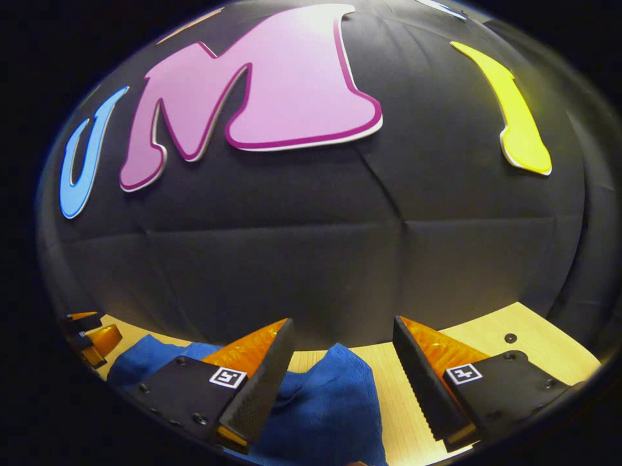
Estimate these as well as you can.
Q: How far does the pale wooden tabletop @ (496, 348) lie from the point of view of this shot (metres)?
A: 0.172m
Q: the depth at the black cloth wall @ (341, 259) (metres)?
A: 0.212m
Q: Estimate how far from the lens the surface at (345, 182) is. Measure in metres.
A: 0.185m
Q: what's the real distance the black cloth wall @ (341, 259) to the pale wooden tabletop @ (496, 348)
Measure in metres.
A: 0.303m
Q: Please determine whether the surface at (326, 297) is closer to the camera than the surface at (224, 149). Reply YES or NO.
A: NO
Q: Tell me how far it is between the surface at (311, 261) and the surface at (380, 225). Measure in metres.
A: 0.082m
